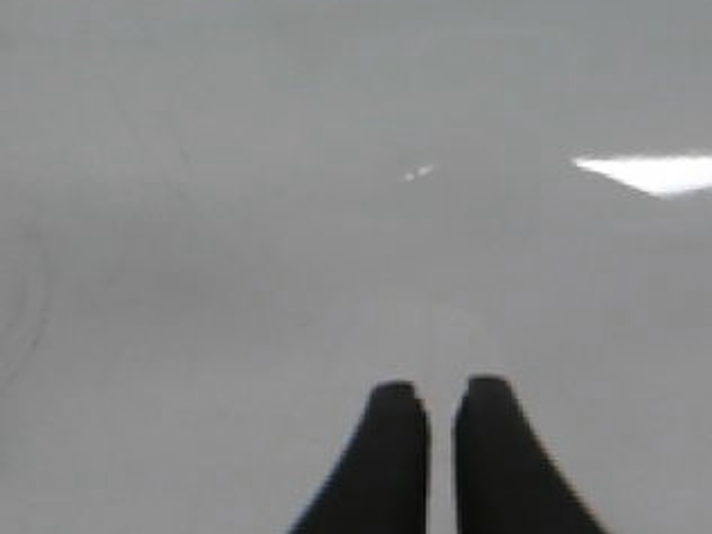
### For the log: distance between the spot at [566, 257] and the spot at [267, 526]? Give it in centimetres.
~9.3 cm

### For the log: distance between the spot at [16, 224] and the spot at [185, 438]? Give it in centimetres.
~6.2 cm

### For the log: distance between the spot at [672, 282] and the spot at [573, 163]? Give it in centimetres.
~3.4 cm

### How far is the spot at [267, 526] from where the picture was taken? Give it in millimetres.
~264 mm

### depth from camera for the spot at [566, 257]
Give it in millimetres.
~243 mm

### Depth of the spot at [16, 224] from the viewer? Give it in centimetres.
~25.7 cm

